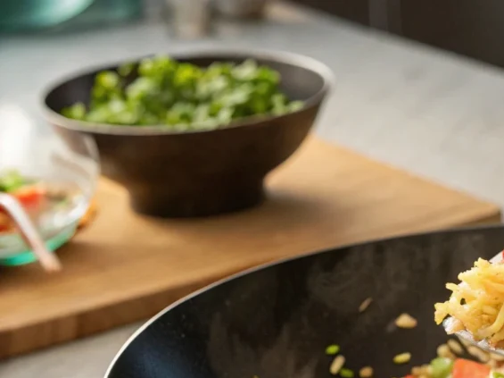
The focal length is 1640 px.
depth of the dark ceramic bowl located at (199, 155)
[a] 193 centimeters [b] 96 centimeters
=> [b]
